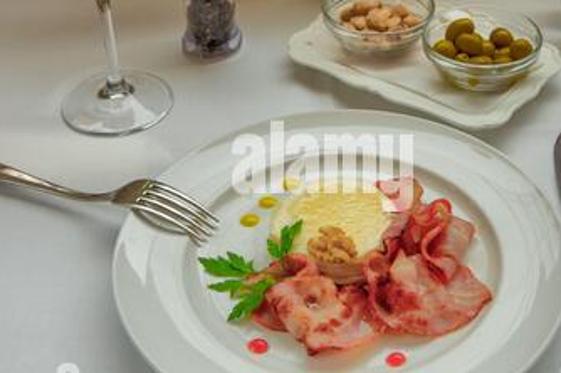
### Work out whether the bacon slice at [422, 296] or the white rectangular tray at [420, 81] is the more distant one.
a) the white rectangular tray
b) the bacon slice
a

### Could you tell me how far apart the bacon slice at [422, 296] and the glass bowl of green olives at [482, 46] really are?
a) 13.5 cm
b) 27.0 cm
b

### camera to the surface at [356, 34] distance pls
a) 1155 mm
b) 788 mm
a

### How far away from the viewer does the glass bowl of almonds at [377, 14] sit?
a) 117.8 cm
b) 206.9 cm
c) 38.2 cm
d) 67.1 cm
a

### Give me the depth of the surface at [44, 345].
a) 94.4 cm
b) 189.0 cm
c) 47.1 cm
a

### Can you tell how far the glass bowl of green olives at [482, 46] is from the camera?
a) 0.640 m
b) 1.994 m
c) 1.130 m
c

